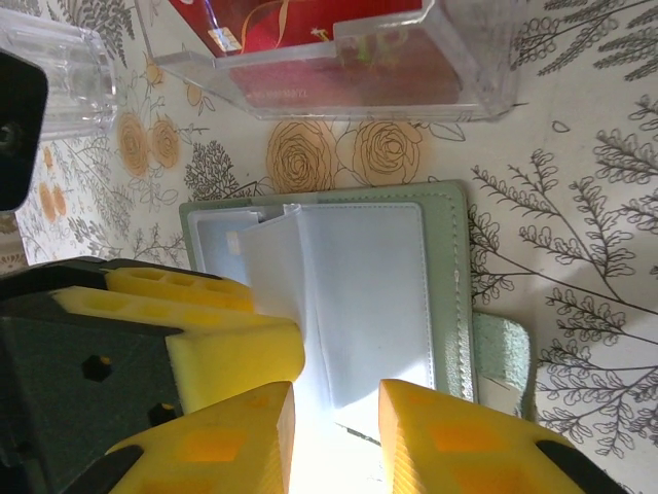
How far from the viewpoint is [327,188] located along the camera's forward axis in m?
0.157

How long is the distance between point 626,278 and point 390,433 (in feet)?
0.236

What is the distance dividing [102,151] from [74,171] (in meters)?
0.065

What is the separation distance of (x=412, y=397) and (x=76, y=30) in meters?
0.287

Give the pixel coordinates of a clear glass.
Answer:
(51, 72)

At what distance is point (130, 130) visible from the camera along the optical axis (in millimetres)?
250

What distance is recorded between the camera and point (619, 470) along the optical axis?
11.1cm

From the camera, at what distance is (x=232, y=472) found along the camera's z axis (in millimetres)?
56

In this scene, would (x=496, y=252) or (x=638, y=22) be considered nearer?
(x=638, y=22)

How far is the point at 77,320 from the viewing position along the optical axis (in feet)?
0.288

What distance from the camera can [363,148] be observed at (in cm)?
14.1

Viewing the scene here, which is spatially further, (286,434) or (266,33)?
(266,33)

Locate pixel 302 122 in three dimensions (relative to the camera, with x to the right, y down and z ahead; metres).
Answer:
(-0.011, -0.048, 0.157)

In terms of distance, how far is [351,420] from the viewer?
175 millimetres

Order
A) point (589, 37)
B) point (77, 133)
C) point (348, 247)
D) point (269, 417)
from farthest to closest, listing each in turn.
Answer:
point (77, 133) > point (348, 247) > point (589, 37) > point (269, 417)

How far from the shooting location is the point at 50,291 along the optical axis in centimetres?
10.3

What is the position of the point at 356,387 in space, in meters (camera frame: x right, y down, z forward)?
(0.010, 0.058, 0.165)

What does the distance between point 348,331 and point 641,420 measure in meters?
0.093
